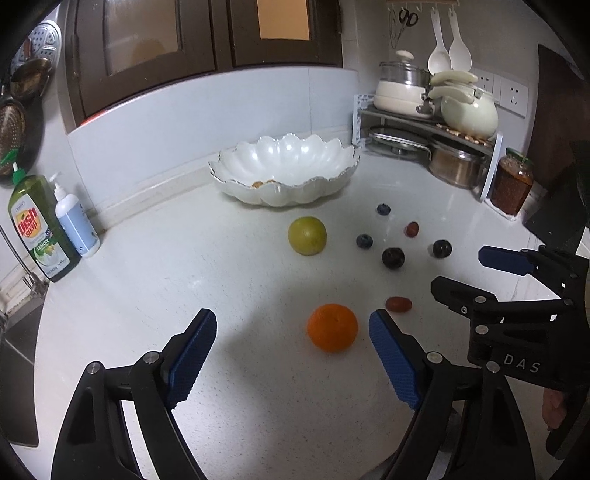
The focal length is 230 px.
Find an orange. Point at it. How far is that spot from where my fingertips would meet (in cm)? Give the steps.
Where the fingertips would meet: at (292, 309), depth ≈ 13.1 cm
Orange: at (332, 327), depth ≈ 18.2 cm
Ahead = object depth − fingertip depth = 18.2 − 13.1 = 5.1 cm
Right of the fingertips ≈ 3.4 cm
Down from the fingertips ≈ 3.0 cm
Total distance = √(ahead² + right² + down²) = √(5.1² + 3.4² + 3.0²) = 6.8 cm
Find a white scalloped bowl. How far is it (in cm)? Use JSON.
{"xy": [295, 170], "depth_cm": 48.6}
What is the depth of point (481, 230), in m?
0.314
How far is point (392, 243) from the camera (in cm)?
30.4
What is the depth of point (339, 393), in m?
0.168
